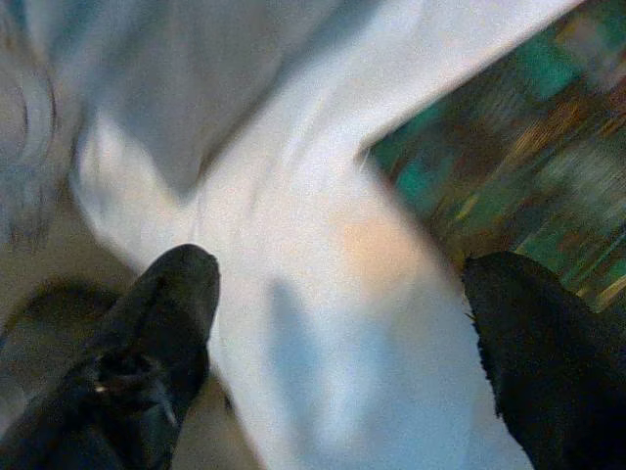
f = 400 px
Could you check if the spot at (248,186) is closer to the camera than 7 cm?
no

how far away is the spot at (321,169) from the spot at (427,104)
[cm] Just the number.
4.5

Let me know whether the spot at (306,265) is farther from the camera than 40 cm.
no

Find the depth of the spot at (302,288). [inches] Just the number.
5.9

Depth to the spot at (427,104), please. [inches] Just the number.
5.5

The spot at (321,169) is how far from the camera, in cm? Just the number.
15.5

